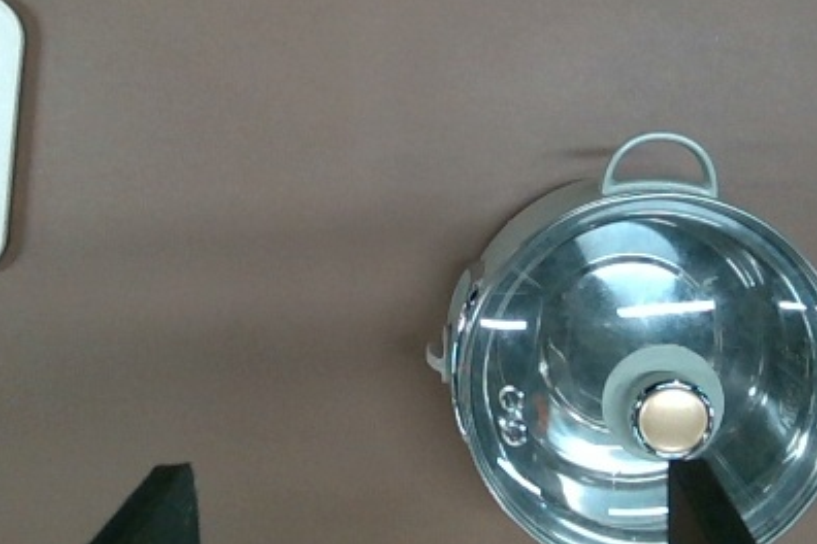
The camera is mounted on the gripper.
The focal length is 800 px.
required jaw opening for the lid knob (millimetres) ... 41
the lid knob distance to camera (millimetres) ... 430
